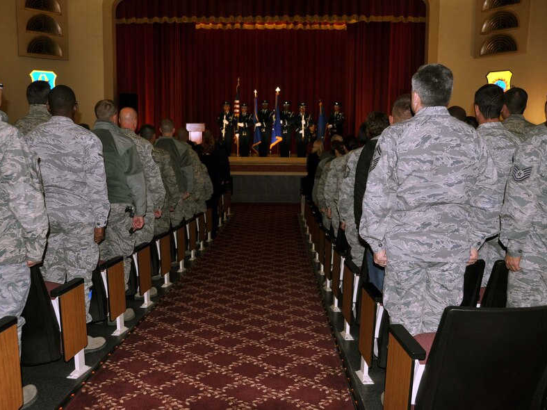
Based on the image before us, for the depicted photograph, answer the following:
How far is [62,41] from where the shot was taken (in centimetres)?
977

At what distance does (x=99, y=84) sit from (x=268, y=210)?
4448 millimetres

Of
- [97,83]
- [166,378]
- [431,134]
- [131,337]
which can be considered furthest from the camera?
[97,83]

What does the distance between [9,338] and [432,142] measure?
194 cm

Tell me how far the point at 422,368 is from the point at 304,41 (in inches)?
587

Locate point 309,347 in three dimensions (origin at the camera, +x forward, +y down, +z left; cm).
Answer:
(335, 97, -25)

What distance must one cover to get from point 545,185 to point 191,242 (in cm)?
405

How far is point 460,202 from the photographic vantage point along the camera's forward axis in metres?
2.12

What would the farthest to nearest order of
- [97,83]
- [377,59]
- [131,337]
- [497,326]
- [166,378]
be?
[377,59] > [97,83] > [131,337] > [166,378] > [497,326]

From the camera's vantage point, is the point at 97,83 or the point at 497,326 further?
the point at 97,83

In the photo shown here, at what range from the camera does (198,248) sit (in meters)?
6.64

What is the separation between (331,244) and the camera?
4.26 meters

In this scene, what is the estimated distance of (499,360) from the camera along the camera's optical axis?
151cm

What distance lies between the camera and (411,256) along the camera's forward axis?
2.12 meters

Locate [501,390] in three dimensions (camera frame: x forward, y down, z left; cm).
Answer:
(155, 58, -71)

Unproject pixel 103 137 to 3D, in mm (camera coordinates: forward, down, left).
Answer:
(3452, -475, 1201)

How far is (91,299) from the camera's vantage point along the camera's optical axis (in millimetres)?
3124

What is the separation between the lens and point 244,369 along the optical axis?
2977 mm

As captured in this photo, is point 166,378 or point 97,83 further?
point 97,83

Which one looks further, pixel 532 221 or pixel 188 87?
pixel 188 87

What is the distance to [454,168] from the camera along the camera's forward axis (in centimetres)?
208

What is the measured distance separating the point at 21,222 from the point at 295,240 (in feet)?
17.4

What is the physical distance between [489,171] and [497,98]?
3.46 ft
